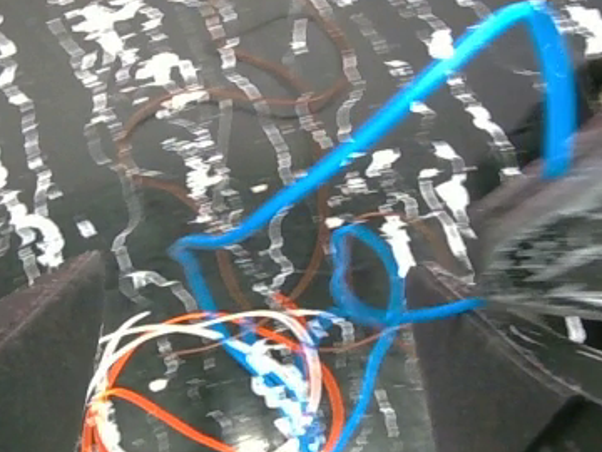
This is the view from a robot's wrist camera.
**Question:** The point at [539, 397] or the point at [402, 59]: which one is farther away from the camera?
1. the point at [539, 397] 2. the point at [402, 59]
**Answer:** 2

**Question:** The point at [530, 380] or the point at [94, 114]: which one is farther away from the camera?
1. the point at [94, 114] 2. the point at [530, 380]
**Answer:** 1

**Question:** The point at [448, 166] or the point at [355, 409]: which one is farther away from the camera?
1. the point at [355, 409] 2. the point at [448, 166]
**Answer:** 2

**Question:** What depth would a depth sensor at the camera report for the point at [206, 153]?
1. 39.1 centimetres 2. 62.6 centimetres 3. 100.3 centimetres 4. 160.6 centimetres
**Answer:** 1

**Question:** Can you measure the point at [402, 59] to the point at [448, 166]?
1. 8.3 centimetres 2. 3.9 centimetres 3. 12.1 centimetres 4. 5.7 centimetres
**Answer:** 1

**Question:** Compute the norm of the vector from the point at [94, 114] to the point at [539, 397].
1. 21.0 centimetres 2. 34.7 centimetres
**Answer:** 2

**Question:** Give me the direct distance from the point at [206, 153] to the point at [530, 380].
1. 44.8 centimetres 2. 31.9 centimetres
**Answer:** 2

